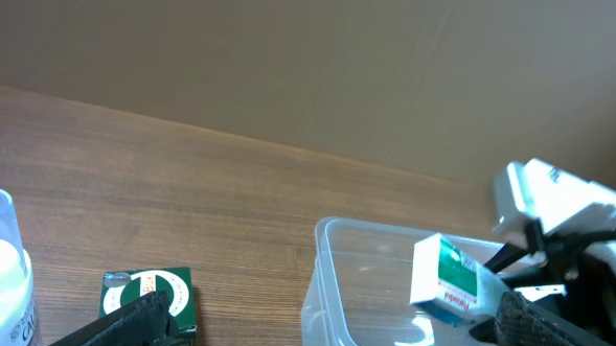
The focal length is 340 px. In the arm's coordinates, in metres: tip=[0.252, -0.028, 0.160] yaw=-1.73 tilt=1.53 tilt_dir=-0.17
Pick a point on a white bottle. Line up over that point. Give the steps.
White bottle: at (19, 333)
Going straight down, the gripper lands: below the picture
Error right in the picture ≈ -0.120 m
Error up in the picture ≈ 0.035 m
Picture right, in the arm's axes = (cos(yaw), sin(yaw)) = (cos(-1.73), sin(-1.73)) = (-0.159, -0.987)
Picture up, in the arm's axes = (-sin(yaw), cos(yaw)) = (0.987, -0.159)
Move = error right × picture right + error up × picture up = -0.120 × (-0.159, -0.987) + 0.035 × (0.987, -0.159) = (0.054, 0.113) m
Target = tip + move = (0.252, -0.028) + (0.054, 0.113) = (0.306, 0.085) m
Distance to move = √(0.054² + 0.113²) = 0.125 m
Lined up already (within 0.02 m)? 0.125 ≥ 0.02, so no
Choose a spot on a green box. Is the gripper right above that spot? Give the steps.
Green box: at (168, 280)
Going straight down, the gripper lands: below the picture
Error right in the picture ≈ -0.090 m
Error up in the picture ≈ 0.130 m
Picture right, in the arm's axes = (cos(yaw), sin(yaw)) = (cos(-1.73), sin(-1.73)) = (-0.159, -0.987)
Picture up, in the arm's axes = (-sin(yaw), cos(yaw)) = (0.987, -0.159)
Move = error right × picture right + error up × picture up = -0.090 × (-0.159, -0.987) + 0.130 × (0.987, -0.159) = (0.143, 0.068) m
Target = tip + move = (0.252, -0.028) + (0.143, 0.068) = (0.395, 0.040) m
Distance to move = √(0.143² + 0.068²) = 0.158 m
Lined up (within 0.02 m)? 0.158 ≥ 0.02, so no
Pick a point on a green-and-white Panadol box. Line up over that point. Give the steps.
Green-and-white Panadol box: at (458, 289)
Going straight down, the gripper lands: below the picture
Error right in the picture ≈ 0.106 m
Error up in the picture ≈ 0.098 m
Picture right, in the arm's axes = (cos(yaw), sin(yaw)) = (cos(-1.73), sin(-1.73)) = (-0.159, -0.987)
Picture up, in the arm's axes = (-sin(yaw), cos(yaw)) = (0.987, -0.159)
Move = error right × picture right + error up × picture up = 0.106 × (-0.159, -0.987) + 0.098 × (0.987, -0.159) = (0.080, -0.120) m
Target = tip + move = (0.252, -0.028) + (0.080, -0.120) = (0.332, -0.148) m
Distance to move = √(0.080² + (-0.120)²) = 0.144 m
Lined up already (within 0.02 m)? 0.144 ≥ 0.02, so no
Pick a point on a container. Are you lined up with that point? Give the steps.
Container: at (370, 336)
Going straight down, the gripper lands: below the picture
Error right in the picture ≈ 0.088 m
Error up in the picture ≈ 0.139 m
Picture right, in the arm's axes = (cos(yaw), sin(yaw)) = (cos(-1.73), sin(-1.73)) = (-0.159, -0.987)
Picture up, in the arm's axes = (-sin(yaw), cos(yaw)) = (0.987, -0.159)
Move = error right × picture right + error up × picture up = 0.088 × (-0.159, -0.987) + 0.139 × (0.987, -0.159) = (0.123, -0.109) m
Target = tip + move = (0.252, -0.028) + (0.123, -0.109) = (0.375, -0.137) m
Distance to move = √(0.123² + (-0.109)²) = 0.164 m
Lined up (within 0.02 m)? 0.164 ≥ 0.02, so no
